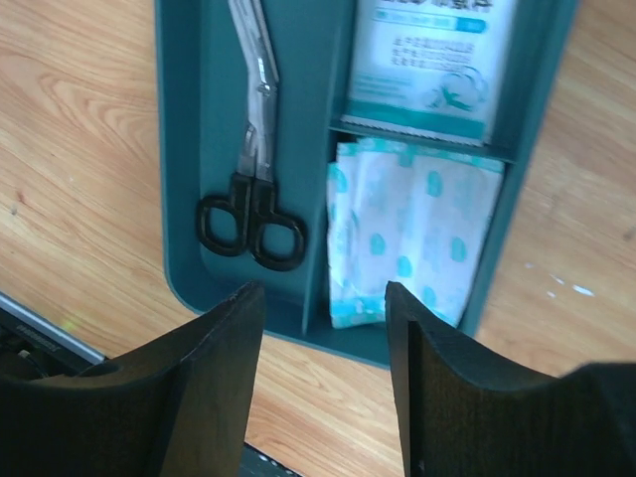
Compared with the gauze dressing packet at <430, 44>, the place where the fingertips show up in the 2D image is lower.
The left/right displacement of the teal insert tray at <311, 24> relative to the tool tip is 7 mm left.
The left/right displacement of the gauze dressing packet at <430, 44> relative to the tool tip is 40 mm right.
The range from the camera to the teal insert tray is 184 mm.
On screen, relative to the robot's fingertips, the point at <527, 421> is lower.
